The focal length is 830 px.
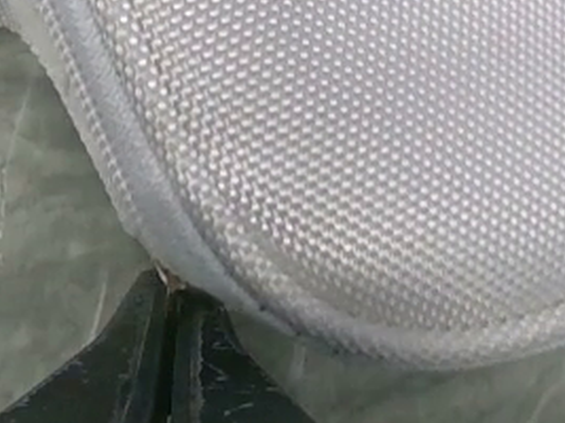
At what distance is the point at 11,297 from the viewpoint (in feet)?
0.57

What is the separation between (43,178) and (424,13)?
10.1 centimetres

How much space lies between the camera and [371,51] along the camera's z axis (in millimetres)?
110

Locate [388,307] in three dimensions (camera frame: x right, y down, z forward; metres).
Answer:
(0.014, 0.013, 0.111)

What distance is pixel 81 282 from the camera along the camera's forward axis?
0.18 meters

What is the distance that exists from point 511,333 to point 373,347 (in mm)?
20

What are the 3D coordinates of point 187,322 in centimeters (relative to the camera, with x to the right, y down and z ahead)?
(-1.4, 1.6, 11.8)

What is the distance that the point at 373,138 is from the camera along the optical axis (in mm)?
110

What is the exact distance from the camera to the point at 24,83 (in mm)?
183

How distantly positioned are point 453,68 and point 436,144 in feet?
0.04

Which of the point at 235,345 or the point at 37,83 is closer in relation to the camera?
the point at 235,345

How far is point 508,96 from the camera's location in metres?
0.12

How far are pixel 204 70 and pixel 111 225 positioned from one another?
0.291 ft

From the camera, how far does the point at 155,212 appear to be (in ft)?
0.34

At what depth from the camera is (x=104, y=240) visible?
18.4cm

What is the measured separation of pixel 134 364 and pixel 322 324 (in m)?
0.03

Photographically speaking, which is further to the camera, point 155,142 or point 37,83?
point 37,83

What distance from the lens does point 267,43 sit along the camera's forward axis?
10.6 centimetres

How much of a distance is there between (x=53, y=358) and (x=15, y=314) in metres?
0.01

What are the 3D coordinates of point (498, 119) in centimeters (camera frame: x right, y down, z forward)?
(2.9, -1.3, 11.5)
